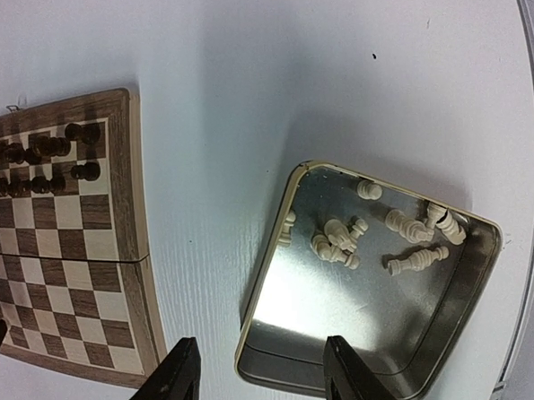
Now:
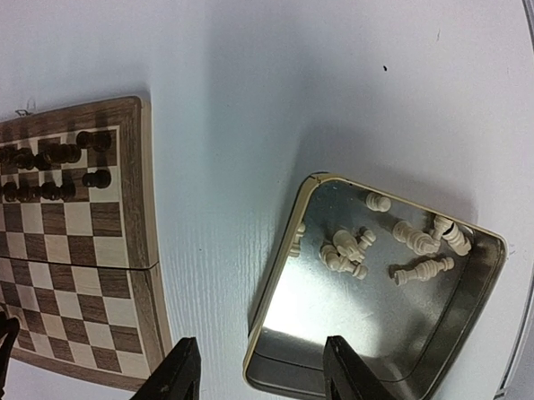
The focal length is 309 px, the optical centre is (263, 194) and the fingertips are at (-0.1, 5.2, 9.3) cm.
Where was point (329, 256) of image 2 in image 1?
[320, 246]
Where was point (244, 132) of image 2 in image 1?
[233, 122]
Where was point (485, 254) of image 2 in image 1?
[481, 242]
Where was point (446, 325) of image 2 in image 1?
[442, 316]
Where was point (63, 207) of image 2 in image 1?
[53, 201]
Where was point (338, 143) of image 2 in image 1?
[328, 132]
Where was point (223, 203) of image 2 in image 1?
[212, 193]
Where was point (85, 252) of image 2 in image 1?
[75, 246]
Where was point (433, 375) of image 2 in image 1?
[430, 367]
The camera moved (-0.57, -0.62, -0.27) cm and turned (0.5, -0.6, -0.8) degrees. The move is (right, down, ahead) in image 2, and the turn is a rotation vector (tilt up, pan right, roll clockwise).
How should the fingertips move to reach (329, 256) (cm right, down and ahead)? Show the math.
Same point in image 1: (320, 246)
Lens distortion: small
Corrected for the turn = (320, 246) rotated by (-0.5, 0.6, 0.8) degrees = (323, 250)
Shift in x = 323 - 329 = -6 px, too small to triangulate
Depth by eye ≈ 23.8 cm
Right of the camera ≈ 5.2 cm
Down from the camera ≈ 4.9 cm
From the fingertips = (right, down, depth) - fingertips = (5.2, 4.9, 23.8) - (-0.1, 5.2, 9.3) = (5.3, -0.3, 14.5) cm
If I closed now, would that point be between the fingertips? no
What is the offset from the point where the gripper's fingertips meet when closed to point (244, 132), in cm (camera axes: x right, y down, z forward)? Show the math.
Same point in image 1: (233, 122)
Lens distortion: small
Corrected for the turn = (233, 122) rotated by (-0.5, 0.6, 0.8) degrees = (237, 125)
Shift in x = 237 - 244 = -7 px, too small to triangulate
Depth by eye ≈ 25.1 cm
Right of the camera ≈ -1.6 cm
Down from the camera ≈ -5.2 cm
From the fingertips = (right, down, depth) - fingertips = (-1.6, -5.2, 25.1) - (-0.1, 5.2, 9.3) = (-1.5, -10.4, 15.8) cm
If I closed now, would that point be between the fingertips? no
